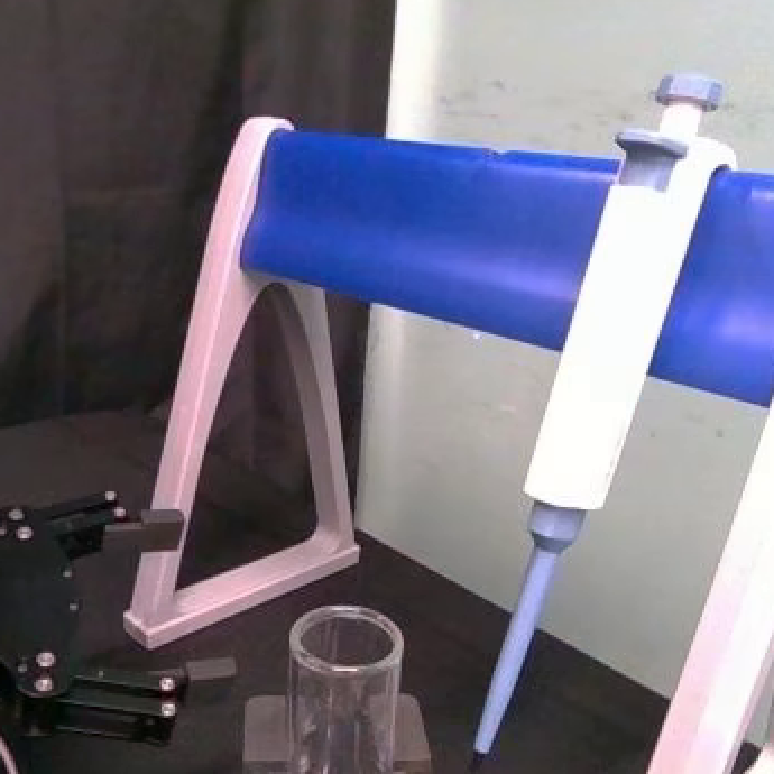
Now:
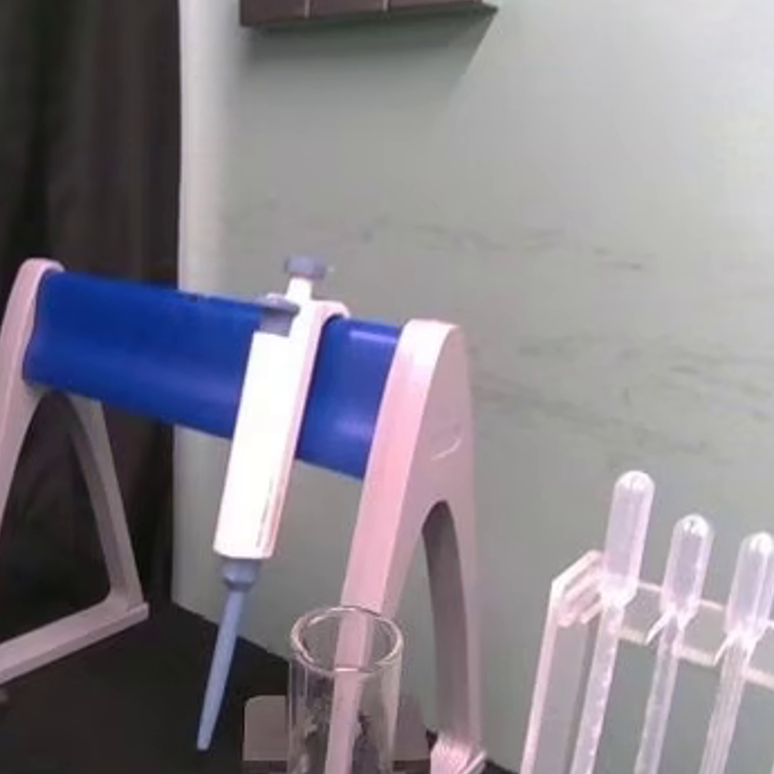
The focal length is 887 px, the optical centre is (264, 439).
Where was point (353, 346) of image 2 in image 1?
[756, 210]
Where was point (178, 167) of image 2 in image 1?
[391, 39]
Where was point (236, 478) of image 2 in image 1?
[565, 401]
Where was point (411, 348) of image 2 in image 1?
out of view
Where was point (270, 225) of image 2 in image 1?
[500, 107]
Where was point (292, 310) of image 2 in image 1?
[676, 152]
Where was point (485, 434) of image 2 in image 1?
hidden
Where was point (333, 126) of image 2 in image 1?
out of view
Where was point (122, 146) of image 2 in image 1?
[329, 14]
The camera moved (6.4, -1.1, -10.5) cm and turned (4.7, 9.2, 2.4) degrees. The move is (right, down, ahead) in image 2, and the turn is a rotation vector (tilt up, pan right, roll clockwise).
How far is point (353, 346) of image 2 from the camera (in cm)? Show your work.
Match in image 1: (756, 210)
Lens distortion: small
Corrected for the turn = (756, 210) rotated by (-4.7, -9.2, -2.4) degrees = (570, 284)
Disparity in x = 570 − 353 = 217 px
Pixels from centre = 570 − 264 = 306 px
Depth = (focal length × move right − pixels from centre × move ahead) / disparity = (887 × 6.4 − 306 × (-10.5)) / 217 = (5676.8 − (-3213)) / 217 = 8889.8 / 217 = 41.0 cm
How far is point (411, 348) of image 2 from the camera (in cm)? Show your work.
Match in image 1: out of view, so can't triangulate
Depth by eye ≈ 37.8 cm
